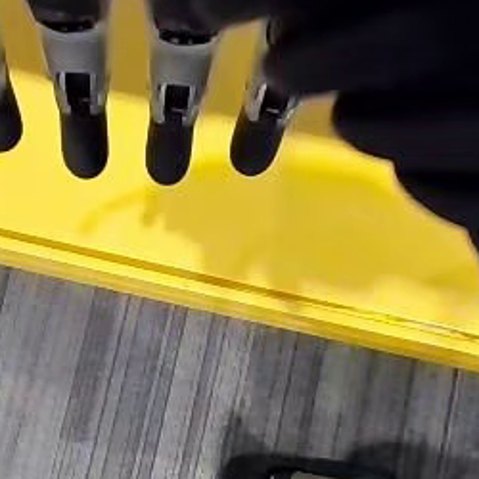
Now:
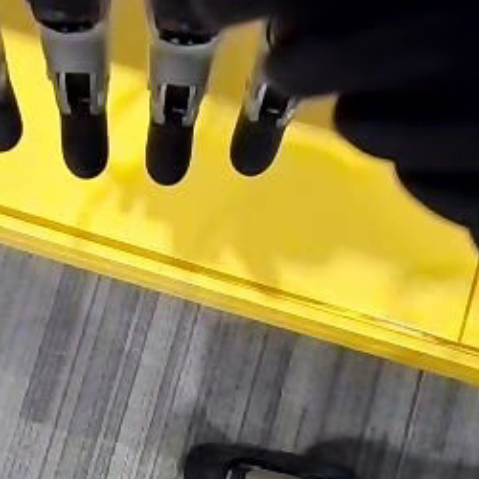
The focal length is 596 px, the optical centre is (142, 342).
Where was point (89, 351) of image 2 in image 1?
[123, 370]
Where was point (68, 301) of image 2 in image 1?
[100, 322]
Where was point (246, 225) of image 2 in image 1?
[264, 237]
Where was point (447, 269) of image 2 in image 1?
[466, 265]
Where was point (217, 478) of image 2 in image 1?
out of view
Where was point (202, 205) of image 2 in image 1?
[220, 222]
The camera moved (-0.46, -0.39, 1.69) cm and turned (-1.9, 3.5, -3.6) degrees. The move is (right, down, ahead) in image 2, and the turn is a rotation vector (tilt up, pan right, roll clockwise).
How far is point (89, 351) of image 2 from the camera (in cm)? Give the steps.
In image 1: (123, 370)
Lens distortion: small
Without the rotation = (123, 370) rotated by (1.9, -3.5, 3.6) degrees = (85, 348)
Shift in x = 85 - 89 = -4 px, too small to triangulate
Estimated depth ≈ 64.0 cm
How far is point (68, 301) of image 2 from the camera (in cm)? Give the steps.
In image 1: (100, 322)
Lens distortion: small
Without the rotation = (100, 322) rotated by (1.9, -3.5, 3.6) degrees = (65, 298)
Shift in x = 65 - 68 = -3 px, too small to triangulate
Estimated depth ≈ 64.4 cm
